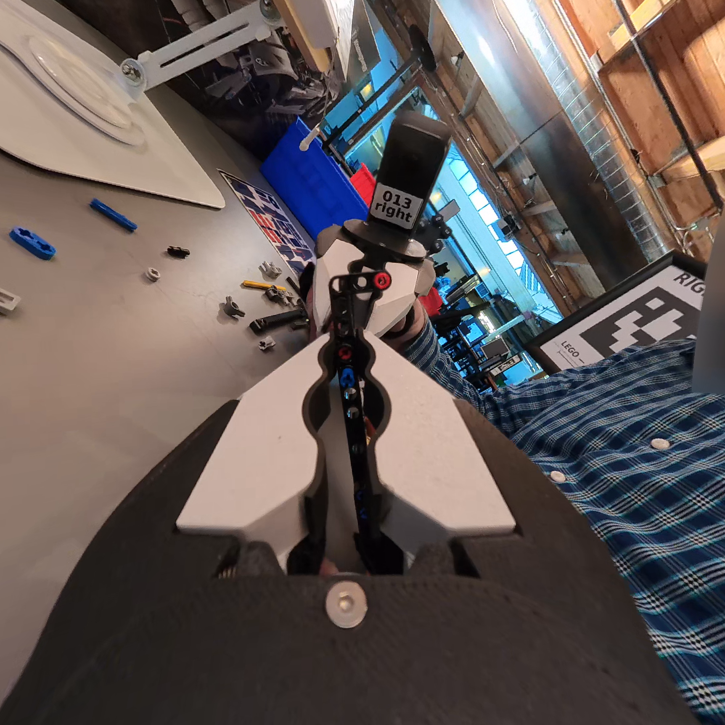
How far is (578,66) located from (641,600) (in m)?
4.314

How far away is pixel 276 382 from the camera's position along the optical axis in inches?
3.95

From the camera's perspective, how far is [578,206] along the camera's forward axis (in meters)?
3.857

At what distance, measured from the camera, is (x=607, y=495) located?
250 millimetres

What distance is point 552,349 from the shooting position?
716 millimetres

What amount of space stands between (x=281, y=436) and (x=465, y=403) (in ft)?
0.165

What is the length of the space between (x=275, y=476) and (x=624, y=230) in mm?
4829

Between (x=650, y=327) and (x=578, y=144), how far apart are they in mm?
4055

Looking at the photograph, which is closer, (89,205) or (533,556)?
(533,556)

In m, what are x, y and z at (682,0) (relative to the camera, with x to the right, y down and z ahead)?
(2.376, -2.698, 2.710)

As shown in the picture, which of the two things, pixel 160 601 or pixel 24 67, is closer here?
pixel 160 601

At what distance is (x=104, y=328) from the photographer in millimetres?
151

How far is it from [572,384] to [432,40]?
6749mm

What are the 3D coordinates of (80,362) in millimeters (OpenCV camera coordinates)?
(-116, 0, 133)

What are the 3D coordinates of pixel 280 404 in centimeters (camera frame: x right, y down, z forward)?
(-2.3, 1.2, 9.2)

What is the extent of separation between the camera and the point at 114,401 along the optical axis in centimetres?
13.5

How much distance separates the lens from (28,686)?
0.042 meters

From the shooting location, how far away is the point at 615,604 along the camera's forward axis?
2.11 inches

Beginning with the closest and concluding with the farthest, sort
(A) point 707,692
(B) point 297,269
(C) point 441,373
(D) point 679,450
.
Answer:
1. (A) point 707,692
2. (D) point 679,450
3. (C) point 441,373
4. (B) point 297,269

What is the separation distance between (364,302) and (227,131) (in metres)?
0.522

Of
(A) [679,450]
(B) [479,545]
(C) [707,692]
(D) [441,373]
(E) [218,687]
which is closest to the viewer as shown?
(E) [218,687]

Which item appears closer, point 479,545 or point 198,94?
point 479,545

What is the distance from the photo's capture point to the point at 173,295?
8.03 inches
